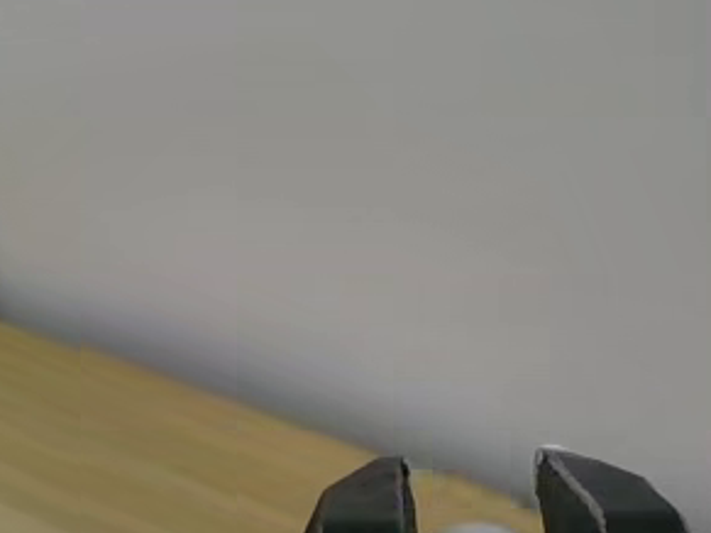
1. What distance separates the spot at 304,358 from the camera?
22.5 cm
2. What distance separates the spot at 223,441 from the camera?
20.8 cm
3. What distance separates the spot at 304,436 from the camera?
20.8 cm
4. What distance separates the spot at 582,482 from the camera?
8.4 cm
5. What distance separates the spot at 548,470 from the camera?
9.2 cm
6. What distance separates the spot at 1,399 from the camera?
22.4 cm
